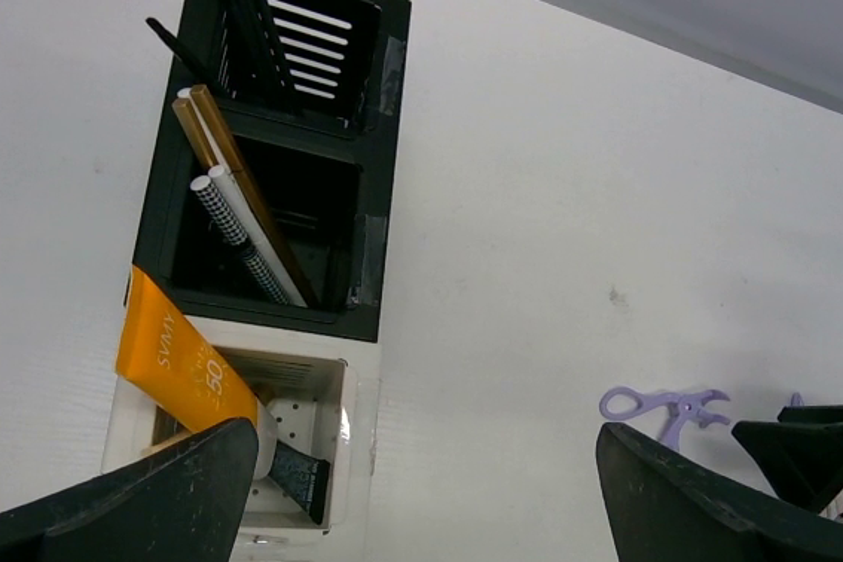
Could the gripper sweep through the whole left half of the photo and hit the orange tube?

Yes

Is it true that the orange tube is anywhere but the left half of the image?

No

